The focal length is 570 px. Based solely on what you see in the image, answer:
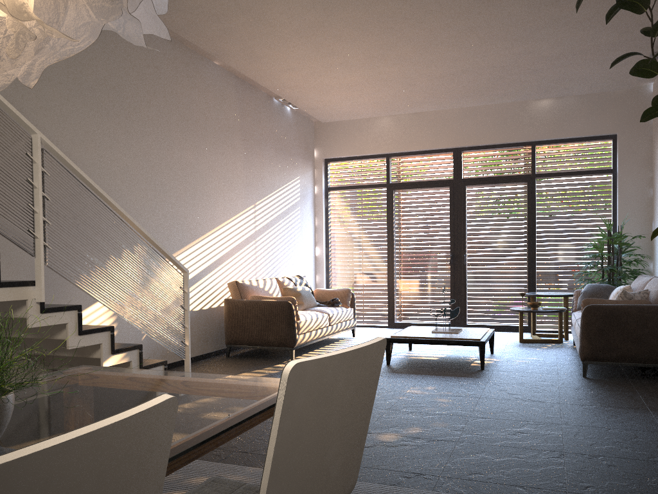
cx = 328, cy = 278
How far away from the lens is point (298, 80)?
722 centimetres

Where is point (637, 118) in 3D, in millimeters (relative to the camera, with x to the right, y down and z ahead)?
(4360, -2257, 8051)

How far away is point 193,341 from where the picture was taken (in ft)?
21.2

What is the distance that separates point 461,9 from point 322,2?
4.23 feet

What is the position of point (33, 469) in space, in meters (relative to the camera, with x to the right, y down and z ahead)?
(-0.30, 0.20, 0.58)

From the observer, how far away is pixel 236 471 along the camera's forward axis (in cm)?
301

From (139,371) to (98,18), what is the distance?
3.95 feet

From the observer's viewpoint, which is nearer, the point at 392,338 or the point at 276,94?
the point at 392,338

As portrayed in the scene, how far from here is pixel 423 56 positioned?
21.1ft

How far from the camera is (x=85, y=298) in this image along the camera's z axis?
496cm

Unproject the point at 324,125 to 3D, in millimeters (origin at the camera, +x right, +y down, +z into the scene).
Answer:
(-72, -2612, 9750)

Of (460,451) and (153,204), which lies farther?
(153,204)

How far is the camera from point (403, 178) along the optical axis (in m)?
9.46

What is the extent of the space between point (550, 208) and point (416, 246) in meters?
2.14

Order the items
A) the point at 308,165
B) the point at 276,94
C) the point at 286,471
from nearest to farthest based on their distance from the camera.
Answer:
the point at 286,471
the point at 276,94
the point at 308,165

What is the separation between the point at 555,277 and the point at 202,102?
224 inches

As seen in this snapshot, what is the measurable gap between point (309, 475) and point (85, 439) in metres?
0.65

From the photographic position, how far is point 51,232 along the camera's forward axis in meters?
3.46

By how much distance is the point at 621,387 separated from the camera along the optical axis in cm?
490

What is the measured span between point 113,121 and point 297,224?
4199 millimetres

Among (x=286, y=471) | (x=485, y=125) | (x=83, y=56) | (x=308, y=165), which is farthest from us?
(x=308, y=165)

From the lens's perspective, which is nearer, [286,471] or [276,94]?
[286,471]

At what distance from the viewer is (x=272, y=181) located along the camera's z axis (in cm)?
834
